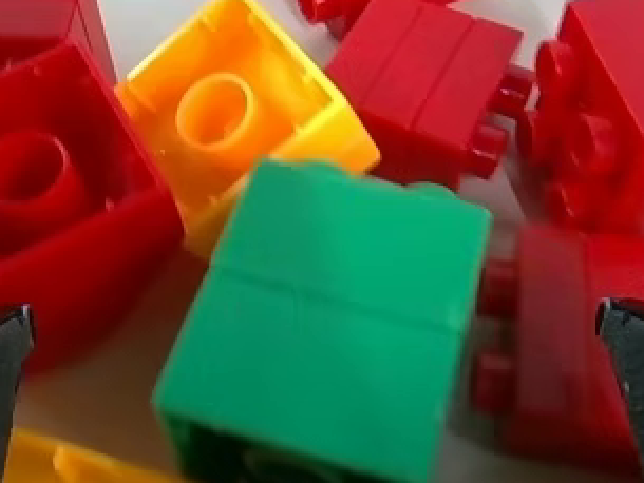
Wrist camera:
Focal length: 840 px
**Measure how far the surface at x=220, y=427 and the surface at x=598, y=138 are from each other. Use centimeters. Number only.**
7.1

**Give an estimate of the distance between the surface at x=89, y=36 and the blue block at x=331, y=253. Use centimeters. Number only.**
no blue block in view

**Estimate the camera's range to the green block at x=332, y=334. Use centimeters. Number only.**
10.1

